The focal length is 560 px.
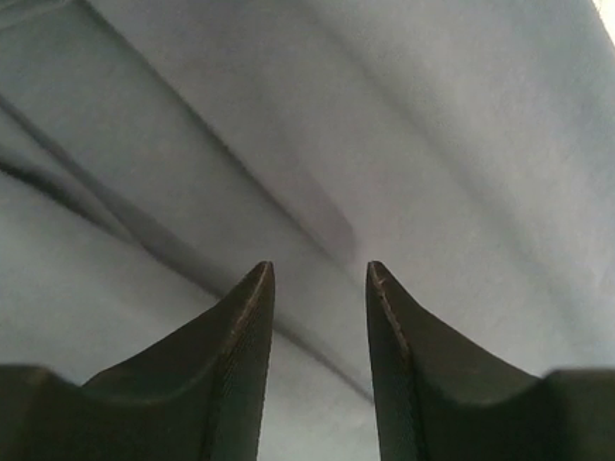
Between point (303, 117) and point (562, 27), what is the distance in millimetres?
79

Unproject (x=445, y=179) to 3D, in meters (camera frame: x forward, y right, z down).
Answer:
(0.167, 0.042, -0.016)

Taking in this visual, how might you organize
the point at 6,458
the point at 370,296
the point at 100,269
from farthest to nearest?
the point at 100,269, the point at 370,296, the point at 6,458

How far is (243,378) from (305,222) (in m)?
0.078

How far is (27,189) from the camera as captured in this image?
138 millimetres

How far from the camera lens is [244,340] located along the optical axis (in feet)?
0.313

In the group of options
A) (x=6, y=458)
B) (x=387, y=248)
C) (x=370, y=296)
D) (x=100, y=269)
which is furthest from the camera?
(x=387, y=248)

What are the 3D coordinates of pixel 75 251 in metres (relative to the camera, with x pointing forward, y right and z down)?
(0.147, -0.061, 0.005)

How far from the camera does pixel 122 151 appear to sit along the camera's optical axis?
0.143 meters

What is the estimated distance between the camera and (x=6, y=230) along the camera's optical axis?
0.141 m

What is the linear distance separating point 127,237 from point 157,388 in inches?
3.59

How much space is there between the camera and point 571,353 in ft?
0.693

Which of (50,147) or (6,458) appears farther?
(50,147)

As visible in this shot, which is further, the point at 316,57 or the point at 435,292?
the point at 435,292

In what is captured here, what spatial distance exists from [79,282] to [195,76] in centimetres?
6.4

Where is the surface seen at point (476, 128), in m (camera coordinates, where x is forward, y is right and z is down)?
(0.162, 0.050, -0.030)

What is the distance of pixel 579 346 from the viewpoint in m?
0.210

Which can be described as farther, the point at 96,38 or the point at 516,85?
the point at 516,85

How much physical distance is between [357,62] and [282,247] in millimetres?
58

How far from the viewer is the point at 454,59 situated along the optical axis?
5.95 inches

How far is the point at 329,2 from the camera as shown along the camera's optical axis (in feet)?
0.452

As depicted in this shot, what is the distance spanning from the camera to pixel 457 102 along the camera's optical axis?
157 millimetres
